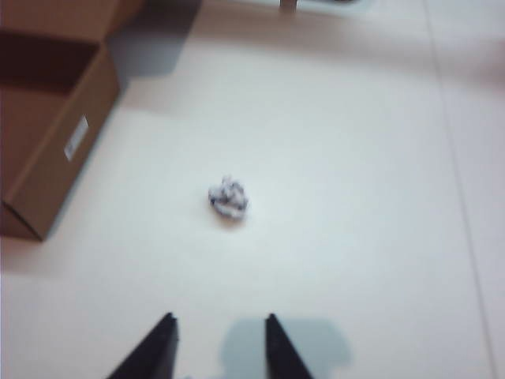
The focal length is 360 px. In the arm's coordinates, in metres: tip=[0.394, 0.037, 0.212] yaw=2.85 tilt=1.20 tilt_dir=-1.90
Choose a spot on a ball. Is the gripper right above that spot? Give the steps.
Ball: at (227, 198)
Spot straight below the gripper: below the picture
Error right in the picture ≈ -0.007 m
Error up in the picture ≈ 0.148 m
Picture right, in the arm's axes = (cos(yaw), sin(yaw)) = (cos(2.85), sin(2.85)) = (-0.958, 0.287)
Picture up, in the arm's axes = (-sin(yaw), cos(yaw)) = (-0.287, -0.958)
Move = error right * picture right + error up * picture up = -0.007 * (-0.958, 0.287) + 0.148 * (-0.287, -0.958) = (-0.036, -0.144) m
Target = tip + move = (0.394, 0.037) + (-0.036, -0.144) = (0.358, -0.107) m
Length of the move = sqrt((-0.036)^2 + (-0.144)^2) = 0.148 m
Lined up (within 0.02 m)? 0.148 >= 0.02, so no
